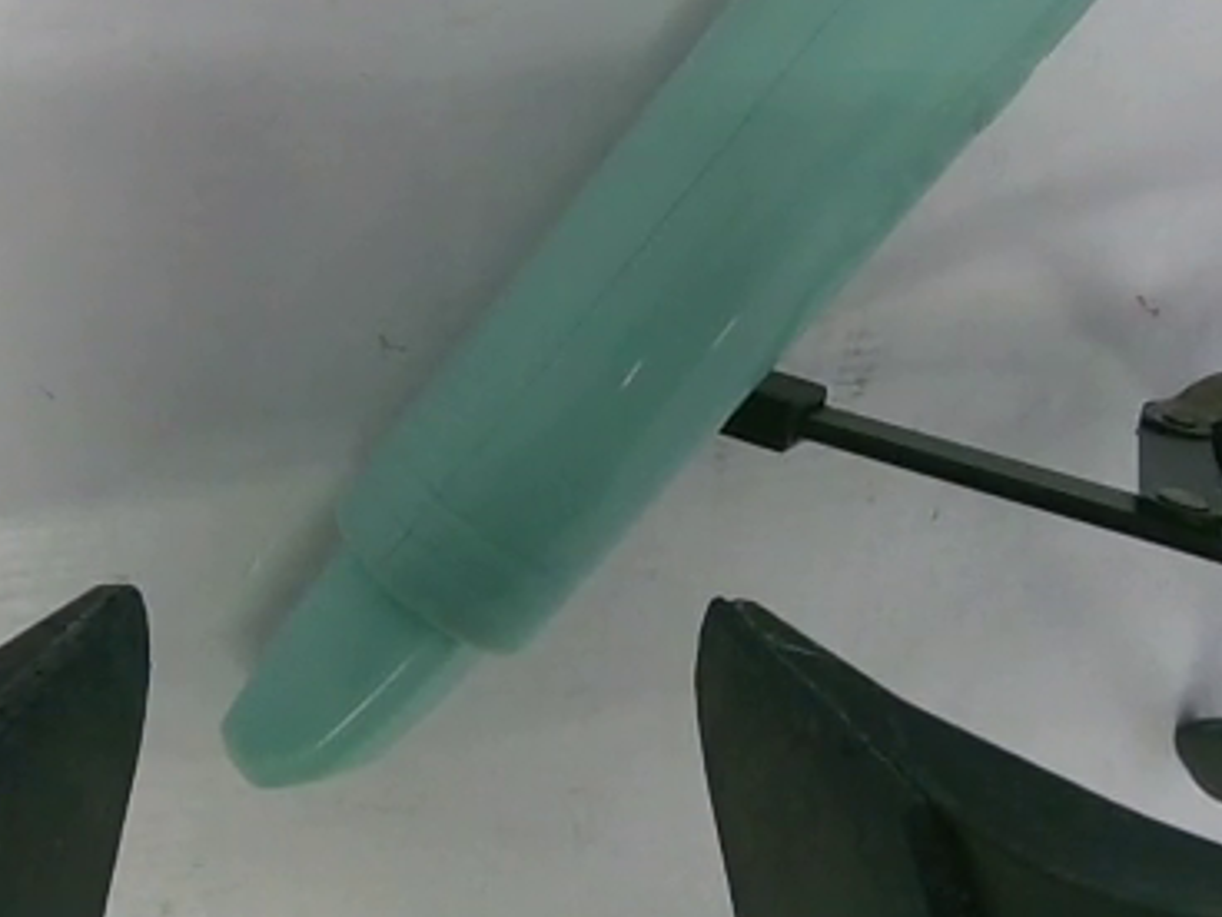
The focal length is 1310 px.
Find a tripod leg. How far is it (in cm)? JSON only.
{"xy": [1050, 500], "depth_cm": 16.3}
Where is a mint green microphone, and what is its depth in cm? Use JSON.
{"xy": [785, 217], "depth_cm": 15.3}
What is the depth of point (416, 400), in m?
0.180
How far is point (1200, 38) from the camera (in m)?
0.196
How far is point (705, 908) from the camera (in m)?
0.238
